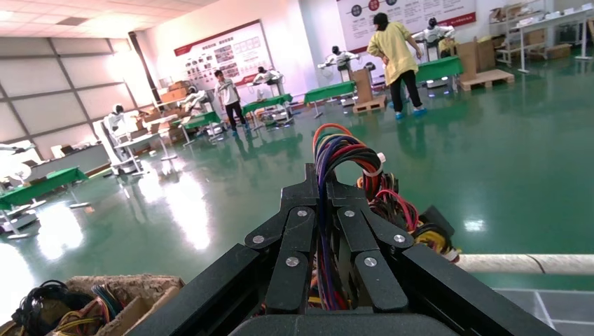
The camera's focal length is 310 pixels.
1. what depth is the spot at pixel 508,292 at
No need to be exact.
roughly 42 centimeters
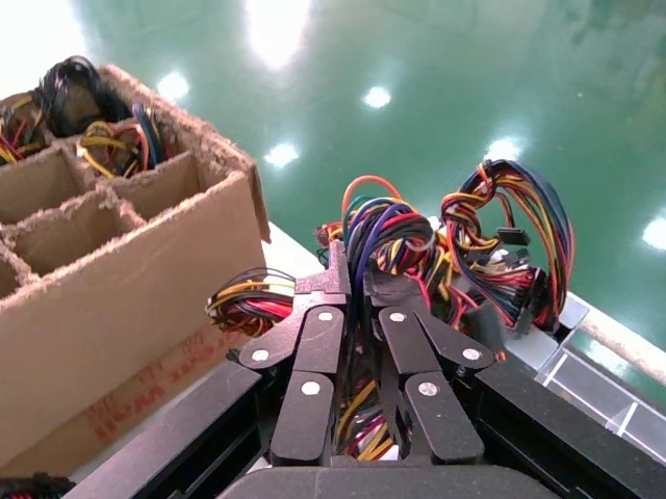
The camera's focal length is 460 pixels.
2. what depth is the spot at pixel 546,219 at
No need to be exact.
roughly 33 centimeters
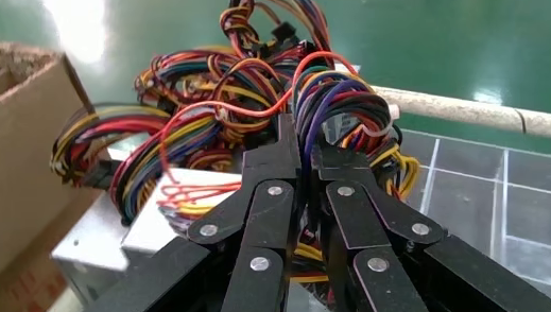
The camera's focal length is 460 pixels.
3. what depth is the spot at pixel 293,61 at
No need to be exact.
roughly 43 centimeters
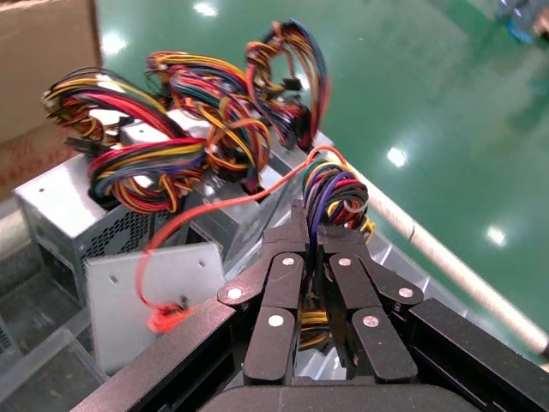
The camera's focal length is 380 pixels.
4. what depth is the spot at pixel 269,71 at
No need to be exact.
roughly 41 centimeters
